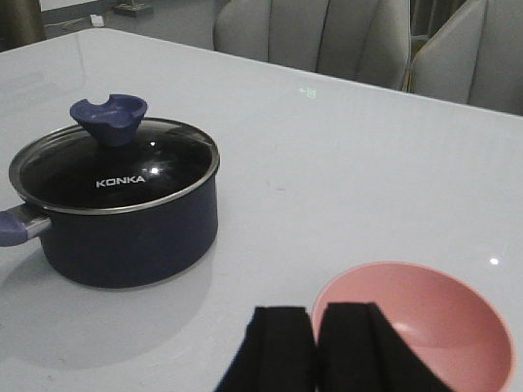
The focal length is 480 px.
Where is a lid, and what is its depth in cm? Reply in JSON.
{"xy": [153, 156], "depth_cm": 41.7}
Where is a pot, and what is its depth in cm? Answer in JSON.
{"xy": [116, 188], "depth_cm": 37.8}
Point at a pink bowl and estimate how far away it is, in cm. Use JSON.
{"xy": [445, 321], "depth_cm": 37.1}
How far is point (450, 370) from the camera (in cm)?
34.9
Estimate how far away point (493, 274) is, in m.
0.47
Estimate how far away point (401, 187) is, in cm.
59.0
